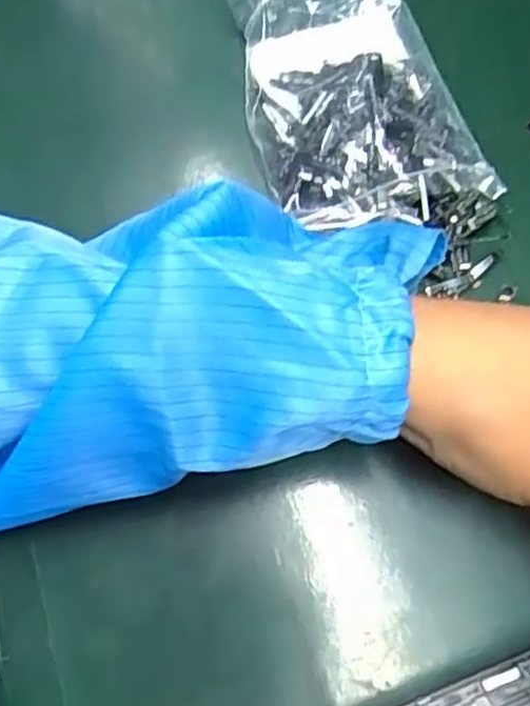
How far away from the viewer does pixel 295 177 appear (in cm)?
30.5

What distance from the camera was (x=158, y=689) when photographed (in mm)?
261

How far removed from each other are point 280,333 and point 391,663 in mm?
129

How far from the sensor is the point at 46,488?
242mm

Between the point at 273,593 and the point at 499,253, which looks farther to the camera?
the point at 499,253

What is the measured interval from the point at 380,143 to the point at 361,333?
114mm

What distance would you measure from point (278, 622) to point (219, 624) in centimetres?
2.1

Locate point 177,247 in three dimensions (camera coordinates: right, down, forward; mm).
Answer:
(-25, -31, 216)

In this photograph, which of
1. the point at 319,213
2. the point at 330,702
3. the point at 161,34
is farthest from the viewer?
the point at 161,34

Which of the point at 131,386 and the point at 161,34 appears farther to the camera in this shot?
the point at 161,34

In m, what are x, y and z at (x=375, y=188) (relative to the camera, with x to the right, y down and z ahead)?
(0.044, -0.066, 0.296)

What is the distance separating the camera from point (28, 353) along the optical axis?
23.1 cm

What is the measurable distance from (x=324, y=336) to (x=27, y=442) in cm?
9.8

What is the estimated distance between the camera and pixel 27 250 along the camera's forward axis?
0.24m

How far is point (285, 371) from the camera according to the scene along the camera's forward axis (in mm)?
215

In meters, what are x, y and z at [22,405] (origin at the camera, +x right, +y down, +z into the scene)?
(-0.075, 0.016, 0.234)

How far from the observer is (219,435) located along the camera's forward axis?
0.741 ft

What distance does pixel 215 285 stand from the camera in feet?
0.70

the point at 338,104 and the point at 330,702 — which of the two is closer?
the point at 330,702

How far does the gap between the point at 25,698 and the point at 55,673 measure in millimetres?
12

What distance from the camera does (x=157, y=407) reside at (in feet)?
0.73

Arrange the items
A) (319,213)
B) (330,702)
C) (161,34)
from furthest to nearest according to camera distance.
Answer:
(161,34) → (319,213) → (330,702)

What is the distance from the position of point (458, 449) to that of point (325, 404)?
0.04 m
